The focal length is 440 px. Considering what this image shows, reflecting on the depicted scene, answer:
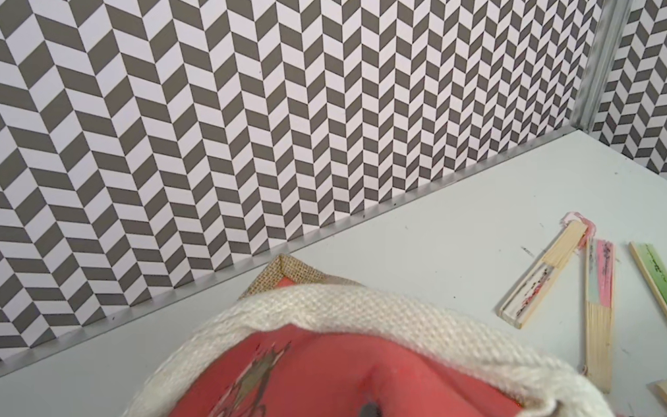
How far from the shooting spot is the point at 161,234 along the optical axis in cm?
51.2

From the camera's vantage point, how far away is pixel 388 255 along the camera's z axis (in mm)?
578

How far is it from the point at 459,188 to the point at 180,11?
457mm

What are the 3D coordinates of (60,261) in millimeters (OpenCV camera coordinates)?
(-274, 49, 472)

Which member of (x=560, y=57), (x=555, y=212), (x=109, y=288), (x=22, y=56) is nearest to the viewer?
(x=22, y=56)

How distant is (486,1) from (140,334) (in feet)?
1.851

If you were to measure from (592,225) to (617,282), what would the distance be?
9.1 centimetres

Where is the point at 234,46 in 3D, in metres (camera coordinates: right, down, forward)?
(-0.095, -0.151, 0.432)

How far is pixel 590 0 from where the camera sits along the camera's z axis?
0.655 m

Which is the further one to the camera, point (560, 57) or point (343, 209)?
point (560, 57)

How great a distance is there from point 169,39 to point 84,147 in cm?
12.2

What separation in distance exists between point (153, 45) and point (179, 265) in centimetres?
24.9

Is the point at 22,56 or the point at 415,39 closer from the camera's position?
the point at 22,56

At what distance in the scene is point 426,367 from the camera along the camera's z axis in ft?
0.347

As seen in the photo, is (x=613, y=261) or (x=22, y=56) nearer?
(x=22, y=56)

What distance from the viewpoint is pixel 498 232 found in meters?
0.603

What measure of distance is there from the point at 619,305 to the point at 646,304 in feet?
0.109

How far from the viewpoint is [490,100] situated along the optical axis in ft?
2.177

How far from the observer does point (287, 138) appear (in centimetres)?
52.1

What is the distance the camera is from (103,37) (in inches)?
14.82

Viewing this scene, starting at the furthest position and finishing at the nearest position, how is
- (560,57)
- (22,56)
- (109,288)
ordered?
(560,57) > (109,288) > (22,56)

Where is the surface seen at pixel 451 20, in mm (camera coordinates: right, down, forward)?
(155, -227, 541)

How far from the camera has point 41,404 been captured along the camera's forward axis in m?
0.457
